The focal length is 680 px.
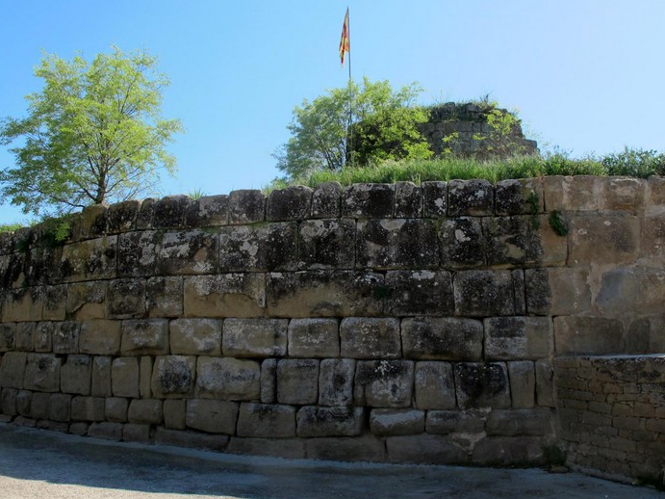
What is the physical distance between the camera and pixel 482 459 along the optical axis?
23.8 feet

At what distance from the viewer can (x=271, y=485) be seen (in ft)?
21.5

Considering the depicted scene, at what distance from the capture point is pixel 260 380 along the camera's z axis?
797cm

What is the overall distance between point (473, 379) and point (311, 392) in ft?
5.97

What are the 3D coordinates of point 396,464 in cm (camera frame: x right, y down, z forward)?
(69, 233, 736)

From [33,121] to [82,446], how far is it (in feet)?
18.4

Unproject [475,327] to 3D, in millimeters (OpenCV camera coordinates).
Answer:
(1583, 855, 7510)

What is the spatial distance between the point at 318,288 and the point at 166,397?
238 centimetres

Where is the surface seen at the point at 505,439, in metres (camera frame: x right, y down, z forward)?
(1.86, 2.04, 7.29)

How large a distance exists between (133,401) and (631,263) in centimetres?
621

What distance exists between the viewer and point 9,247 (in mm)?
10812

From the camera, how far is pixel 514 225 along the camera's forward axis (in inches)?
301

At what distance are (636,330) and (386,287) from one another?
9.18 ft

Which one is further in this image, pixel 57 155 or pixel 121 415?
pixel 57 155

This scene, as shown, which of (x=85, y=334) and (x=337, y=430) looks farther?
(x=85, y=334)

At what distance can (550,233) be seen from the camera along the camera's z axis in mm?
7582

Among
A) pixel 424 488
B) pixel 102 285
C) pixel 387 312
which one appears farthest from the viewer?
pixel 102 285

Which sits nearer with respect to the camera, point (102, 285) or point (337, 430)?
point (337, 430)

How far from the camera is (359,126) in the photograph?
654 inches

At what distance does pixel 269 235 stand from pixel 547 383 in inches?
141

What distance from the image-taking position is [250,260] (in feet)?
26.9

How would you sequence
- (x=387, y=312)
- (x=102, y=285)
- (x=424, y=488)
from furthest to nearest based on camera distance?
(x=102, y=285), (x=387, y=312), (x=424, y=488)

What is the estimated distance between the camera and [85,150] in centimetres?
1091
